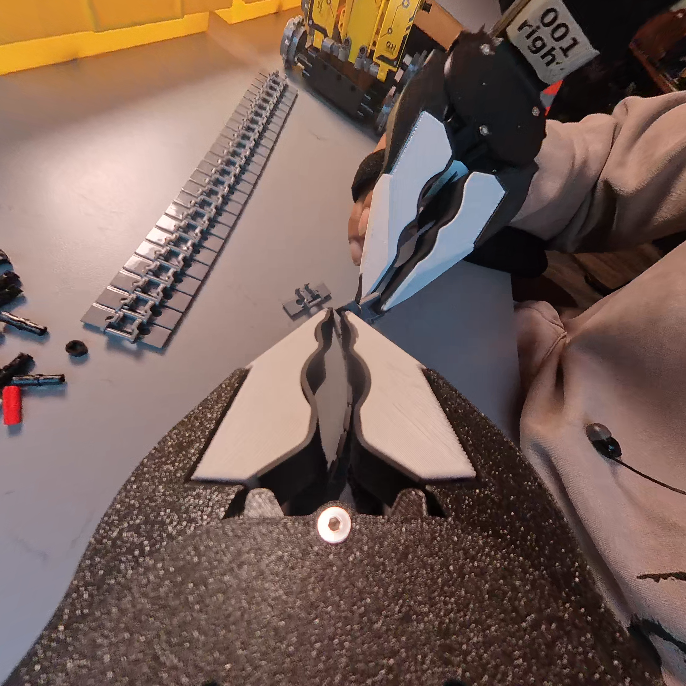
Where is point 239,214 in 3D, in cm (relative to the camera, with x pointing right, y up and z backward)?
(-7.5, 9.3, -20.9)

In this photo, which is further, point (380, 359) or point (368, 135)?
point (368, 135)

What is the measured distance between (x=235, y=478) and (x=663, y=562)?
9.06 inches

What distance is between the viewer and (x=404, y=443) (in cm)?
7.2

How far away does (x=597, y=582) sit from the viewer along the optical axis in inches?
7.15

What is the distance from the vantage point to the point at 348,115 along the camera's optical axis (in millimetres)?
318

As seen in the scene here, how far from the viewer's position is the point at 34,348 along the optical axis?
0.437 ft

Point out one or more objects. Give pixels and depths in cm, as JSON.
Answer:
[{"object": "loose link", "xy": [307, 299], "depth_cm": 19.8}, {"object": "table", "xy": [111, 167], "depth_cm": 18.3}, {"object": "long assembled track strip", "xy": [193, 219], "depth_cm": 19.0}]

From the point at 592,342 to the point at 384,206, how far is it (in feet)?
0.700

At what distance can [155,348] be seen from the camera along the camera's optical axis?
15.4 cm

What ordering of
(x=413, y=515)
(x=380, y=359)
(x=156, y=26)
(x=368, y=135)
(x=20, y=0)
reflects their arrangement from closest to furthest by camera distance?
(x=413, y=515) → (x=380, y=359) → (x=20, y=0) → (x=156, y=26) → (x=368, y=135)

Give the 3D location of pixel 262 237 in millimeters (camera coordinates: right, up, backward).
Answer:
(-59, 76, -209)

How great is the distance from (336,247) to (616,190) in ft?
0.929

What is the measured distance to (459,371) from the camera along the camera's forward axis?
23.7cm

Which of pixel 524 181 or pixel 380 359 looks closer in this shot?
pixel 380 359

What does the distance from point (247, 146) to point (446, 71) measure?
0.153 metres

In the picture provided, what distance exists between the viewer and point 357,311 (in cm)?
15.4

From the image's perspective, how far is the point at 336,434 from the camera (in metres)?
0.175
